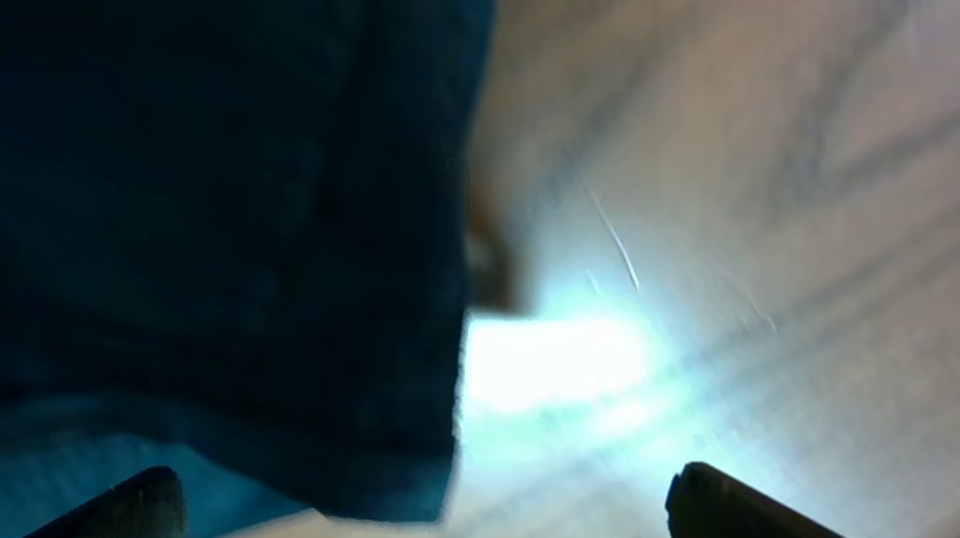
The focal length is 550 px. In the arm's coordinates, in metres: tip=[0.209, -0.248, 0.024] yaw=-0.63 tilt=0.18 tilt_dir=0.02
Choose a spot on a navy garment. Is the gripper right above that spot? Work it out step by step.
Navy garment: at (178, 264)
Where the gripper would land: (404, 398)
Offset right in the picture ~ -0.045 m
Offset up in the picture ~ 0.034 m
Picture right, in the arm's axes = (cos(yaw), sin(yaw)) = (cos(-0.63), sin(-0.63)) = (0.808, -0.589)
Picture up, in the arm's axes = (-sin(yaw), cos(yaw)) = (0.589, 0.808)
Move = offset right * picture right + offset up * picture up = -0.045 * (0.808, -0.589) + 0.034 * (0.589, 0.808) = (-0.016, 0.054) m
New position = tip + move = (0.209, -0.248) + (-0.016, 0.054) = (0.193, -0.194) m
Distance to move = sqrt((-0.016)**2 + 0.054**2) = 0.056 m
Lined up (within 0.02 m)? 0.056 >= 0.02, so no
